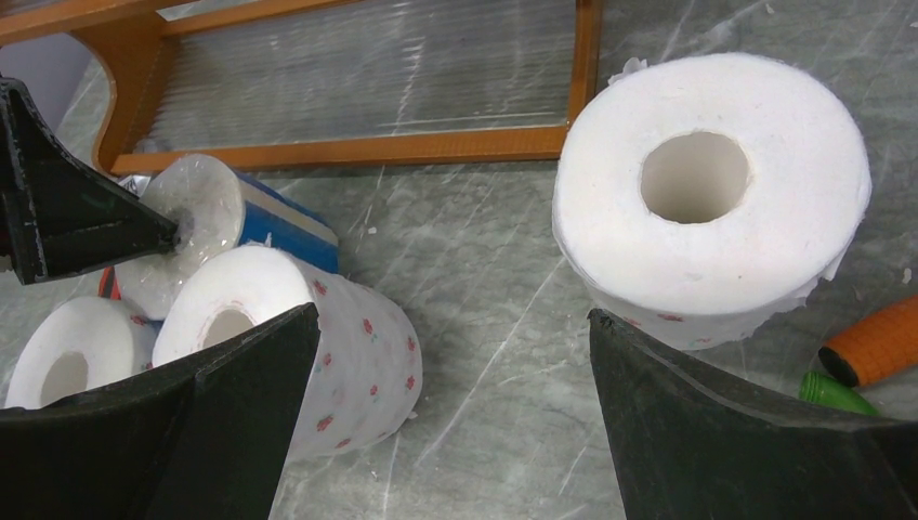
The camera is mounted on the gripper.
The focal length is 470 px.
### In which lateral direction, left or right, does the roll at (712, 184) sit relative to the gripper?
right

### I need to center on the green bottle. Shift left or right?
right

### How far must I push the gripper forward so the fingertips line up with the roll at (712, 184)? (in meters)
0.068 m

### How much more forward travel do the fingers need to be level with the green bottle? (in meters)
0.015 m

